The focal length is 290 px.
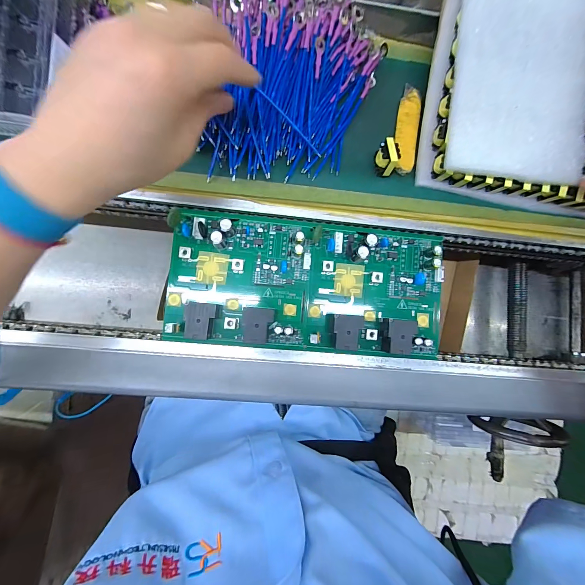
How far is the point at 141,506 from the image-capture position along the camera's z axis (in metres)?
0.202

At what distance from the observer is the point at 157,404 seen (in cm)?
37.6

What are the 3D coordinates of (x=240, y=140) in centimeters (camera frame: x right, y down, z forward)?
(-4.6, -13.4, 25.3)

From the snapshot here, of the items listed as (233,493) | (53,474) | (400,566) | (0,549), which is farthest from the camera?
(53,474)

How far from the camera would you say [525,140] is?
9.57 inches

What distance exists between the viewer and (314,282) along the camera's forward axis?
0.277m

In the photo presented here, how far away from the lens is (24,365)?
9.31 inches

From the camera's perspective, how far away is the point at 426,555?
211 millimetres

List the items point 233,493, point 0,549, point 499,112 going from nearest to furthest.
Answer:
point 233,493 → point 499,112 → point 0,549

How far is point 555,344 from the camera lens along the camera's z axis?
15.91 inches

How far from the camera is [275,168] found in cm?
26.9

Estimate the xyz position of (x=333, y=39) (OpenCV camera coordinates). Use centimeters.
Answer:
(3.8, -23.2, 26.5)

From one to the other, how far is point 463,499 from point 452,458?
0.362 ft

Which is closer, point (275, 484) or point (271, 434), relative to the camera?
point (275, 484)

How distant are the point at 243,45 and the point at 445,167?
0.203 metres

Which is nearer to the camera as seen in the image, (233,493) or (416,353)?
(233,493)

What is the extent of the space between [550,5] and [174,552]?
1.627 ft

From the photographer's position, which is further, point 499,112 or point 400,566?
point 499,112

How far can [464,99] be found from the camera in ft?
0.782

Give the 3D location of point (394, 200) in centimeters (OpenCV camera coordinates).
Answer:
(9.6, -8.6, 27.2)

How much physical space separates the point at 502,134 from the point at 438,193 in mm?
62

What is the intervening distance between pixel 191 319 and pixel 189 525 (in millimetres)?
146

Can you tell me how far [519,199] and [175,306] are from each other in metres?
0.341
